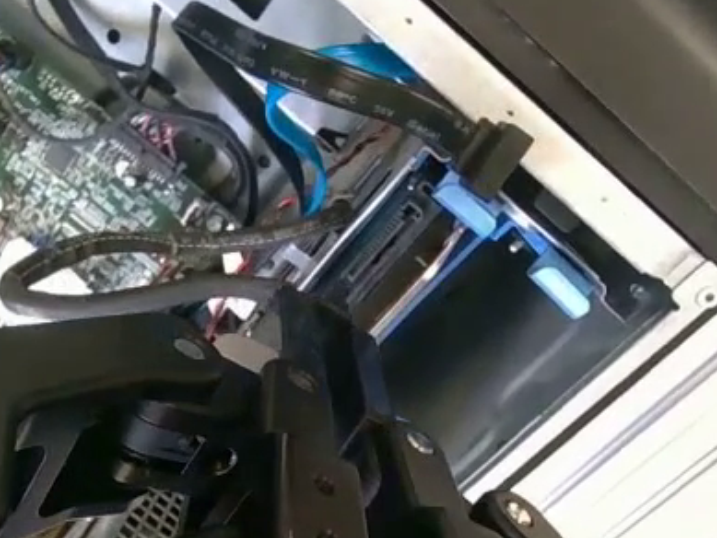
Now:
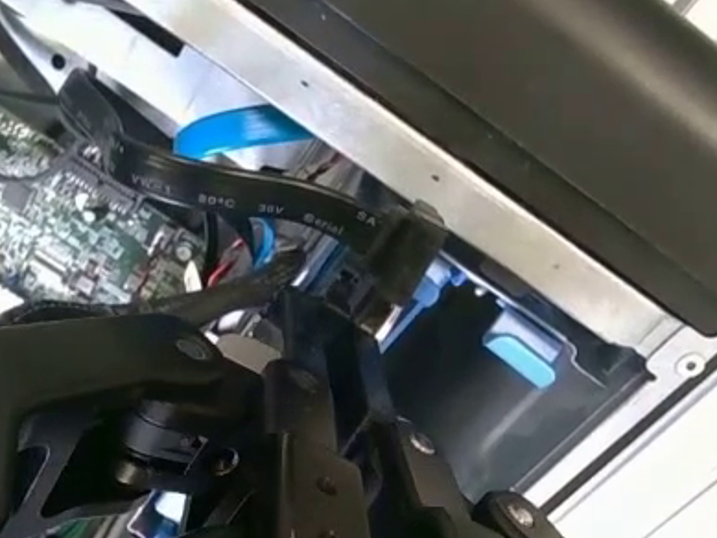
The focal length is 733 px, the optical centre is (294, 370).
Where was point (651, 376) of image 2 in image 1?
[675, 306]
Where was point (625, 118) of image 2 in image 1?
[674, 74]
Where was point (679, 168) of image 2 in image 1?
[714, 120]
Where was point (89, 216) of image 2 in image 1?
[129, 181]
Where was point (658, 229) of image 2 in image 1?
[693, 171]
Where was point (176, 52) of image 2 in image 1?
[256, 15]
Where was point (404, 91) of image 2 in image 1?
[493, 34]
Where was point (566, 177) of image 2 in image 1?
[621, 120]
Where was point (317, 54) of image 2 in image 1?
out of view
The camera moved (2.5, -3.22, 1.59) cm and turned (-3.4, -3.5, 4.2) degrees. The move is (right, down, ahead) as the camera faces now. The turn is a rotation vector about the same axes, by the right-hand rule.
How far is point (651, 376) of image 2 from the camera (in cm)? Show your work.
In image 1: (675, 306)
Lens distortion: small
With the camera's turn undone = (675, 306) rotated by (3.4, 3.5, -4.2) degrees = (730, 228)
Shift in y = 228 − 376 = -148 px
Pixels from centre = 228 − 370 = -142 px
Depth = (focal length × move down − pixels from centre × move ahead) / shift = (733 × (-3.22) − (-142) × 1.59) / (-148) = (-2360.26 − (-225.78)) / (-148) = -2134.48 / (-148) = 14.4 cm
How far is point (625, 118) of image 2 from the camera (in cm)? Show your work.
In image 1: (674, 74)
Lens distortion: small
With the camera's turn undone = (674, 74) rotated by (3.4, 3.5, -4.2) degrees = (718, -20)
Shift in y = -20 − 118 = -138 px
Pixels from centre = -20 − 370 = -390 px
Depth = (focal length × move down − pixels from centre × move ahead) / shift = (733 × (-3.22) − (-390) × 1.59) / (-138) = (-2360.26 − (-620.1)) / (-138) = -1740.16 / (-138) = 12.6 cm
